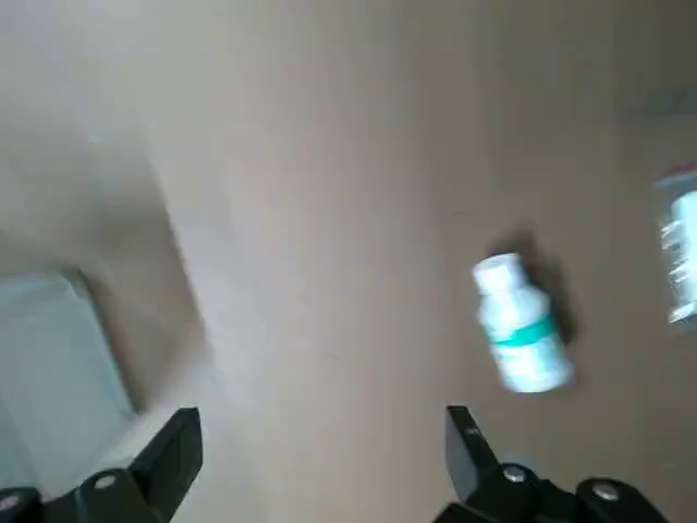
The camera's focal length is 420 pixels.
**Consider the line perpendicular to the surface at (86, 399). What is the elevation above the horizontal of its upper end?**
0°

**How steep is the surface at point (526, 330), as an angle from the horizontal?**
6°

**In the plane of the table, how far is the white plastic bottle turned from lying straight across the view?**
62°

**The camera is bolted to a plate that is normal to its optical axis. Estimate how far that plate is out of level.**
16°

